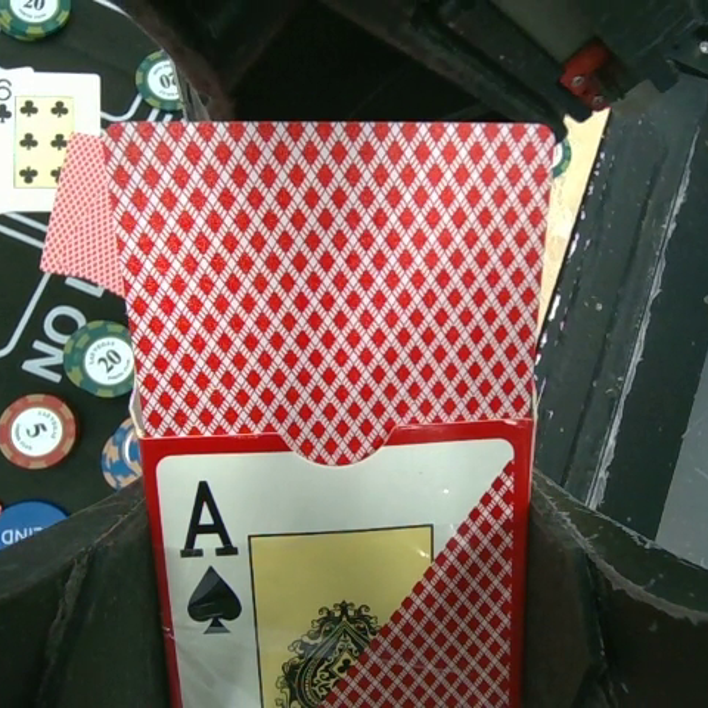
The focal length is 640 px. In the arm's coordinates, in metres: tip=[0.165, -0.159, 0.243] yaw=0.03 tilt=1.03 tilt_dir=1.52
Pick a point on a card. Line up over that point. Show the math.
Card: pixel (56, 99)
Where the gripper would land: (351, 463)
Offset right in the image ≈ -0.163 m
Offset up in the image ≈ 0.219 m
Image right, in the arm's axes = (cos(yaw), sin(yaw)) = (cos(0.03), sin(0.03)) = (1.000, 0.030)
Image up, in the arm's axes = (-sin(yaw), cos(yaw)) = (-0.030, 1.000)
Move = offset right × image right + offset up × image up = -0.163 × (1.000, 0.030) + 0.219 × (-0.030, 1.000) = (-0.170, 0.214) m
Target = tip + move = (0.165, -0.159) + (-0.170, 0.214) = (-0.005, 0.055) m
Length of the move = √((-0.170)² + 0.214²) = 0.273 m
Already lined up (within 0.02 m)? 0.273 ≥ 0.02, so no
